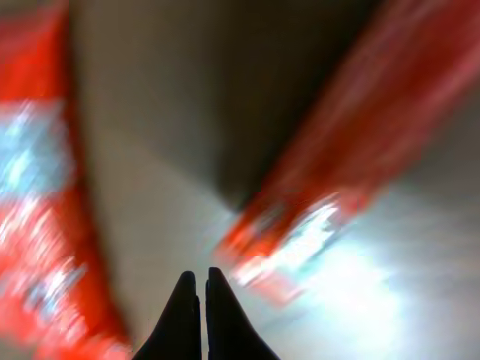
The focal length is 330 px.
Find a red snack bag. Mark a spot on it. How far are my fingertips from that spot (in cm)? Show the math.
Where the fingertips would meet: at (193, 297), depth: about 9.5 cm
Red snack bag: at (431, 44), depth: about 8.0 cm
Ahead = object depth - fingertip depth = 8.0 - 9.5 = -1.5 cm
Right of the fingertips: about 6.0 cm
Down from the fingertips: about -6.8 cm
Total distance = sqrt(ahead^2 + right^2 + down^2) = sqrt((-1.5)^2 + 6.0^2 + (-6.8)^2) = 9.2 cm
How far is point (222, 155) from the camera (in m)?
0.115
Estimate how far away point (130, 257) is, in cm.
14.4
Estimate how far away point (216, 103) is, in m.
0.109
